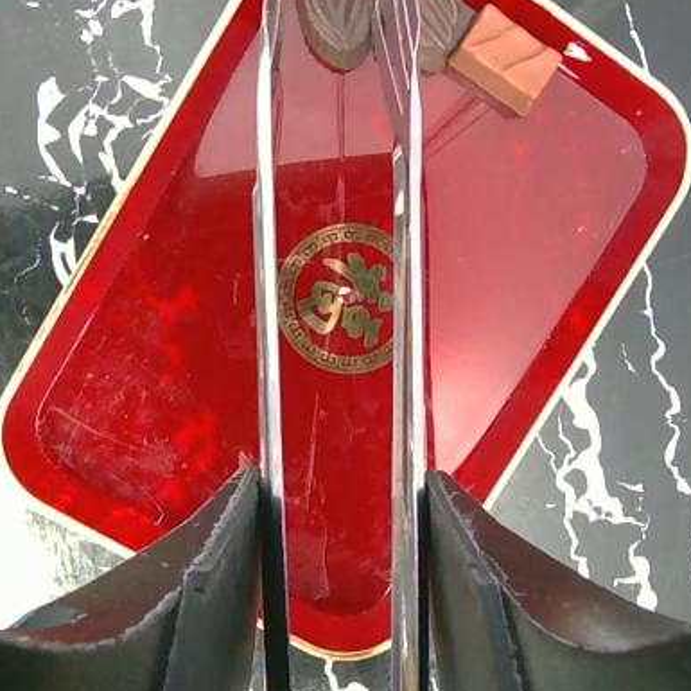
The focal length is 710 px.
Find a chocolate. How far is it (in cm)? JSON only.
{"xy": [499, 60], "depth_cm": 24.1}
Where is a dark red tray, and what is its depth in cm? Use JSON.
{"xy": [124, 424], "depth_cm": 25.9}
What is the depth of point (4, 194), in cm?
24.5
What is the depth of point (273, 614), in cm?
13.2
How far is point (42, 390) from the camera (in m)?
0.25
